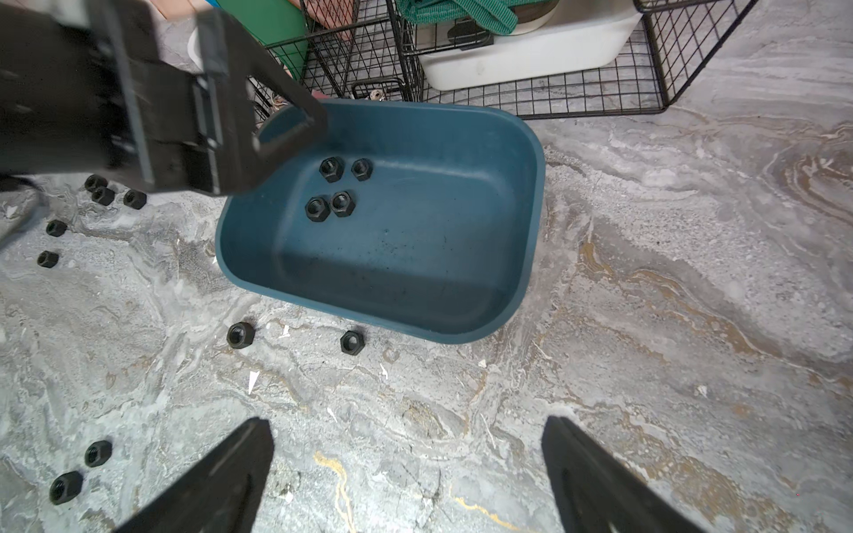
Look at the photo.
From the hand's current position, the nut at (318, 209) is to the left.
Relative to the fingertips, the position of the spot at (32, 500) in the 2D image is lower.
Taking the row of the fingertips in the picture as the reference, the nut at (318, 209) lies above it.
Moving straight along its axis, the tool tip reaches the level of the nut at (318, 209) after 233 millimeters.
